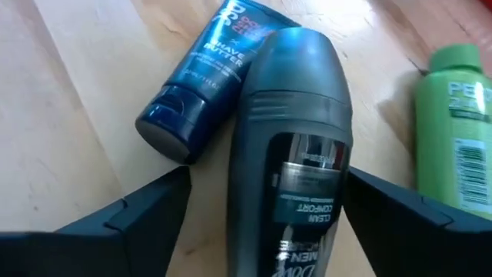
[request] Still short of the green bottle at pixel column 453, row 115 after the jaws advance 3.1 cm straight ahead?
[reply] no
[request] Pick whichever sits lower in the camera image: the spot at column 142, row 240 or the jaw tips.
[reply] the spot at column 142, row 240
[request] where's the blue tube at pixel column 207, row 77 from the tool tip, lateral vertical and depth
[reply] 2.6 cm left, 4.4 cm up, 0.6 cm forward
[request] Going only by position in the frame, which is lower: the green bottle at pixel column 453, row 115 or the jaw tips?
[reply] the jaw tips
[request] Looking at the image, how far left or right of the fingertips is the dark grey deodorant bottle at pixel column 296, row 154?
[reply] 0.5 cm right
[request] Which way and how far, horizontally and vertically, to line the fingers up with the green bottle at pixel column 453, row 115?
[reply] 8.4 cm right, 2.6 cm up
